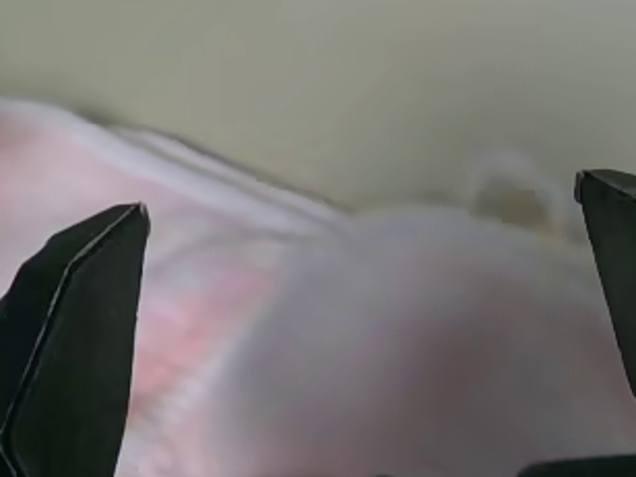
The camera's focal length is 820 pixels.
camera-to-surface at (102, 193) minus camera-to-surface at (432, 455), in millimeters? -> 80
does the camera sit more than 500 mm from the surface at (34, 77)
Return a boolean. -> false
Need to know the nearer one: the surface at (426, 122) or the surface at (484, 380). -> surface at (484, 380)
